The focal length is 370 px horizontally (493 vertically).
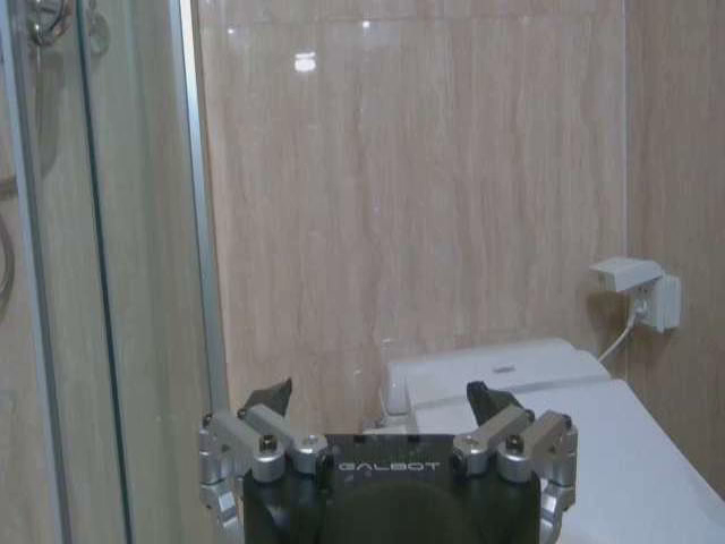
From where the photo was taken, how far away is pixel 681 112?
80.9cm

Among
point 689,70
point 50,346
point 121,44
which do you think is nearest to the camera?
point 50,346

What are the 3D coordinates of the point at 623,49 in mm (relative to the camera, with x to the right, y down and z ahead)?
(664, -443, 946)

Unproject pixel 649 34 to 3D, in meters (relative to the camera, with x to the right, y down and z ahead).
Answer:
(0.674, -0.434, 0.872)

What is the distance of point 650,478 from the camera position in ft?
1.663

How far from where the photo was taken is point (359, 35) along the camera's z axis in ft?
2.875

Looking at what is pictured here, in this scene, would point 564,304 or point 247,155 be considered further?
point 564,304

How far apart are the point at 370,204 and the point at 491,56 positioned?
41.0 centimetres

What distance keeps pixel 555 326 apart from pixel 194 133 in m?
0.956

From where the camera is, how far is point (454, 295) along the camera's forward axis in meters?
0.930

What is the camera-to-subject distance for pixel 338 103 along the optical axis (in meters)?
0.876

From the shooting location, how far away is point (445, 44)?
89.7 centimetres

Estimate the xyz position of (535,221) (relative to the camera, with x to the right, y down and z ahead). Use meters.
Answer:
(0.431, -0.107, 0.942)

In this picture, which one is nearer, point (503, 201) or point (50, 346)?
point (50, 346)

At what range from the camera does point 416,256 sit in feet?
2.996

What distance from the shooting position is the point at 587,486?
50.6 cm

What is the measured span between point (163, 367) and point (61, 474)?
0.251 meters

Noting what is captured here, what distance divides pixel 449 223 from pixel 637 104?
52.3 centimetres

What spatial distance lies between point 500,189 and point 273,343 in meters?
0.631

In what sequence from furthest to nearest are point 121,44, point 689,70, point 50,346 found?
point 689,70
point 121,44
point 50,346

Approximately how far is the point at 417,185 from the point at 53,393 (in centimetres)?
73.8

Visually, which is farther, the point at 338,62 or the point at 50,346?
the point at 338,62

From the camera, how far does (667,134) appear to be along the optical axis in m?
0.841
